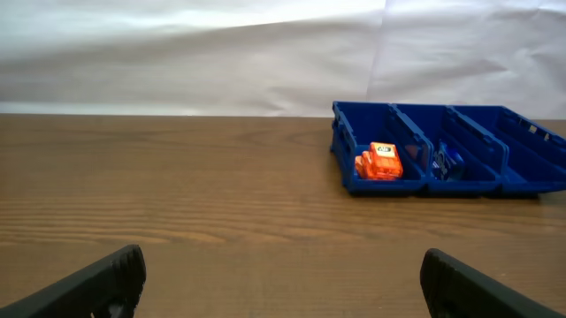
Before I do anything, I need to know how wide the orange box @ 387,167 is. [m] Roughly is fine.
Looks like 0.04 m.

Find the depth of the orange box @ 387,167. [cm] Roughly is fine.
Looks like 39 cm.

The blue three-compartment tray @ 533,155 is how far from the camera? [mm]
Estimated at 416 mm.

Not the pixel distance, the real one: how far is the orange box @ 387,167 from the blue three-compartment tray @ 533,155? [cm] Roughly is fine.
About 23 cm apart.

